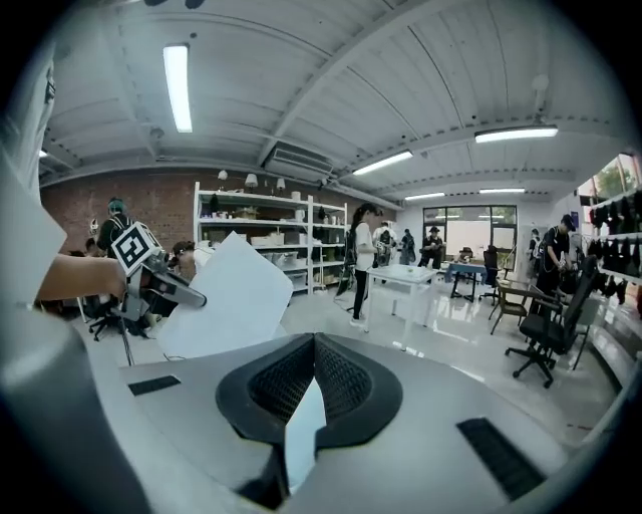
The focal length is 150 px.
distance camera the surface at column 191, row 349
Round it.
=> Depth: 21 centimetres.
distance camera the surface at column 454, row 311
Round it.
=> Depth: 194 centimetres.
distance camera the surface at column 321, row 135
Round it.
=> Depth: 205 centimetres.
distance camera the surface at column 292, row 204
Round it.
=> Depth: 267 centimetres.
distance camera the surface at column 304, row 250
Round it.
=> Depth: 307 centimetres.
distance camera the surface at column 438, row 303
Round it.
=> Depth: 230 centimetres.
